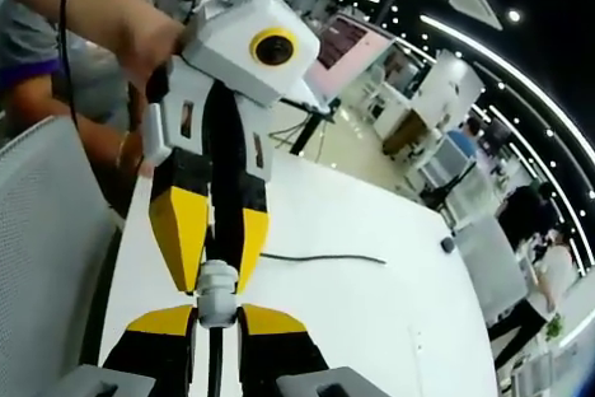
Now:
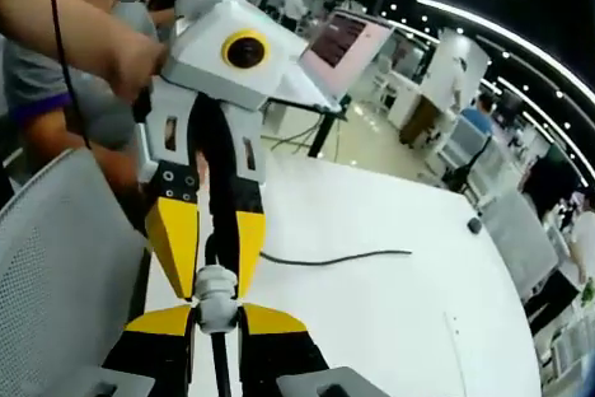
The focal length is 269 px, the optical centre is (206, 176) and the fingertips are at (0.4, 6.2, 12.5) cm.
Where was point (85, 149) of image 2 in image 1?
[68, 118]
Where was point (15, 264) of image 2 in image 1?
out of view
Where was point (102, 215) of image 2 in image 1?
[78, 189]
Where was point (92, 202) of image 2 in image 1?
[69, 174]
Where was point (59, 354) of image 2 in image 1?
[25, 326]
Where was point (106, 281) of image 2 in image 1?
[76, 257]
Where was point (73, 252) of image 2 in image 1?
[45, 223]
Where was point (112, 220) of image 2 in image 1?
[88, 195]
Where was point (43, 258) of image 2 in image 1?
[15, 226]
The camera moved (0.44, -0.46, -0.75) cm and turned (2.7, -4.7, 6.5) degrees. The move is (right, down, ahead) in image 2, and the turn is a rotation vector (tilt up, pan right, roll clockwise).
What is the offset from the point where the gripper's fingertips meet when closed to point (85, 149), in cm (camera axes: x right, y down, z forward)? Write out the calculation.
Same point in image 1: (68, 118)
Lens distortion: too large to triangulate
Depth by eye ≈ 28.8 cm
Right of the camera ≈ -13.9 cm
Down from the camera ≈ -3.1 cm
From the fingertips = (right, down, depth) - fingertips = (-13.9, -3.1, 28.8) - (0.4, 6.2, 12.5) = (-14.3, -9.3, 16.3) cm
Between the fingers? no
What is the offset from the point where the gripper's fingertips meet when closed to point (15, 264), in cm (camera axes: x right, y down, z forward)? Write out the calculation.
Same point in image 1: out of view, so can't triangulate
Depth by eye ≈ 18.7 cm
Right of the camera ≈ -17.0 cm
Down from the camera ≈ 7.8 cm
From the fingertips = (right, down, depth) - fingertips = (-17.0, 7.8, 18.7) - (0.4, 6.2, 12.5) = (-17.4, 1.6, 6.2) cm
Between the fingers? no
